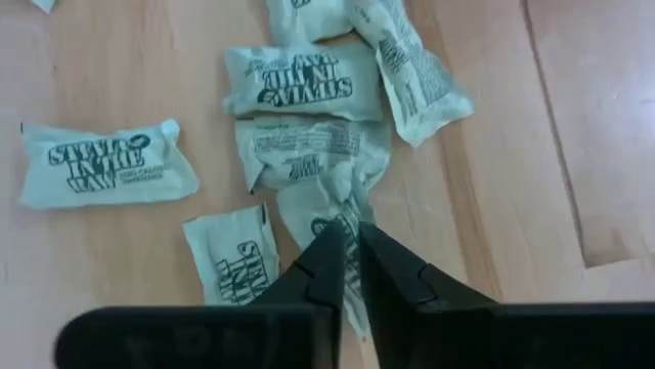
Depth of the spot at (x=106, y=253) from the viewer? Tell me briefly.
The depth is 4.7 inches.

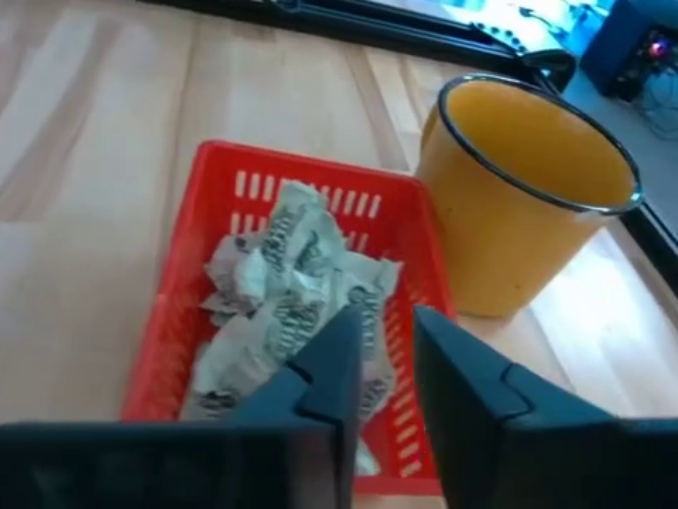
Depth of the spot at (x=96, y=340) from the viewer? Tell me briefly.
The depth is 7.9 inches.

